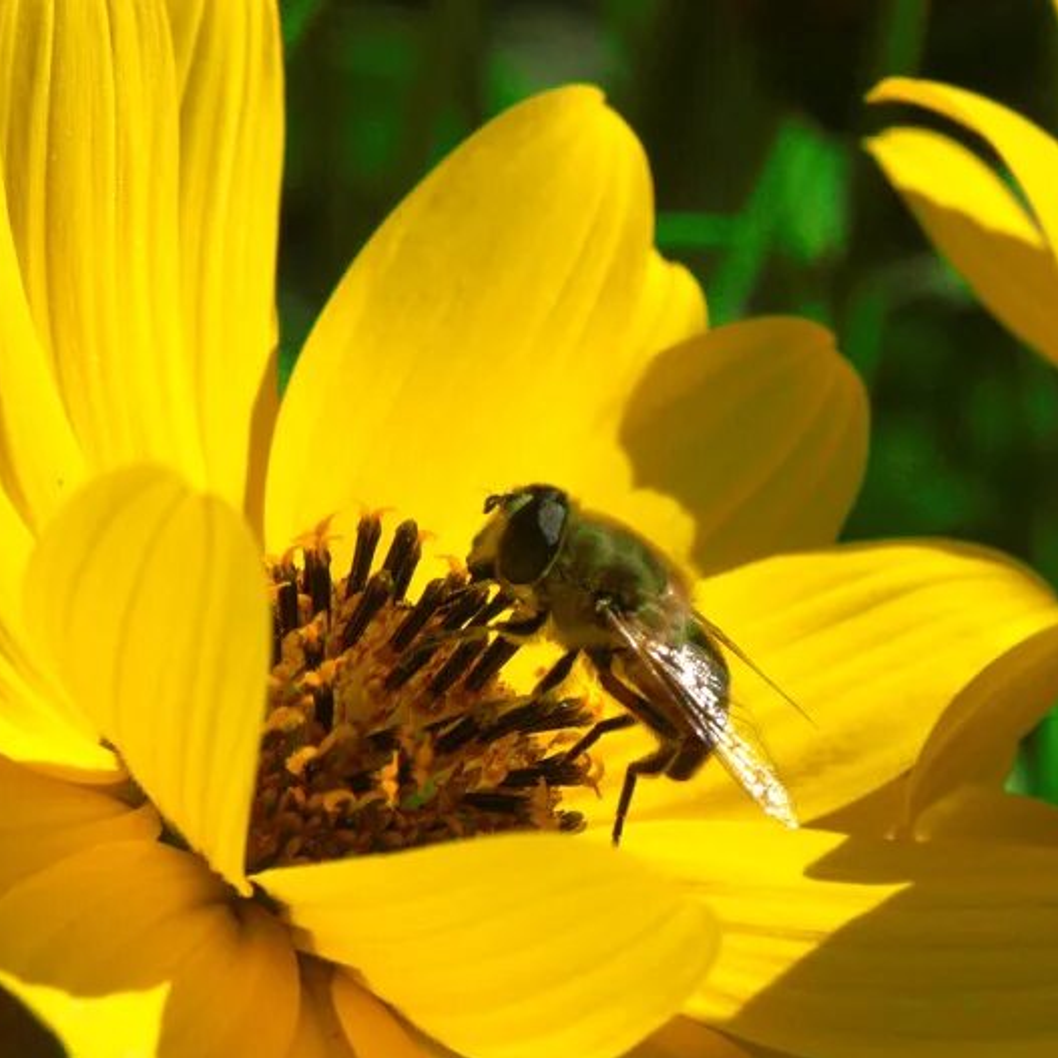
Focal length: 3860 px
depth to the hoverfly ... 12 cm
